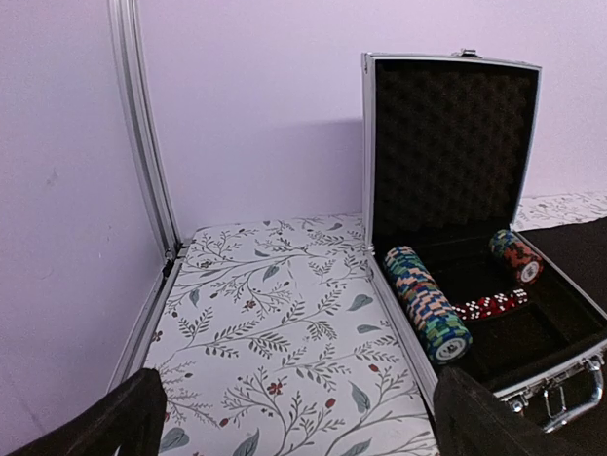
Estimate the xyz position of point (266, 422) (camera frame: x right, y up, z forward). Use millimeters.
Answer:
(-28, -149, 225)

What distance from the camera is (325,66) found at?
0.416 m

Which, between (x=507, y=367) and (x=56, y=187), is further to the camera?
(x=56, y=187)

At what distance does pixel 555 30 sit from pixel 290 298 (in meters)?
0.610

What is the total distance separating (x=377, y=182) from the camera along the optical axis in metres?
0.331

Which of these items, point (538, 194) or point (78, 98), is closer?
point (78, 98)

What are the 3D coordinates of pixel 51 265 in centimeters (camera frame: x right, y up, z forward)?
(-22.9, -3.5, 24.1)

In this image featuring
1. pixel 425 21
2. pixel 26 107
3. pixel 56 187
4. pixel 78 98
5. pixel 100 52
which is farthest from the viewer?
pixel 425 21

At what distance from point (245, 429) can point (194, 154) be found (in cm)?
37.5

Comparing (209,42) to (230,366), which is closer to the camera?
(230,366)

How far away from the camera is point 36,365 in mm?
197

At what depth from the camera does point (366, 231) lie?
13.94 inches

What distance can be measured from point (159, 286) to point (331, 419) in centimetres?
32.6

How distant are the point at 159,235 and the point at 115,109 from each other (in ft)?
0.663

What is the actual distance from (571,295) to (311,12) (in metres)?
0.464

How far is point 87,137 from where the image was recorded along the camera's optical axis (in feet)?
1.006

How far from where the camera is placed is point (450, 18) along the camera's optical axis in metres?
0.385

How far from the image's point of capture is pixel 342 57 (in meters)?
0.411

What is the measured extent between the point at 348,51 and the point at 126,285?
426mm

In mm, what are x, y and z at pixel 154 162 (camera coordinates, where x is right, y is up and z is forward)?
(-219, 96, 448)

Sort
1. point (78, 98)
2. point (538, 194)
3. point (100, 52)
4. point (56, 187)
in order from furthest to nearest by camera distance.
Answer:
point (538, 194) → point (100, 52) → point (78, 98) → point (56, 187)

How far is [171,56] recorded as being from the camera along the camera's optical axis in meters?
0.391

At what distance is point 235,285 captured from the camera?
0.381m
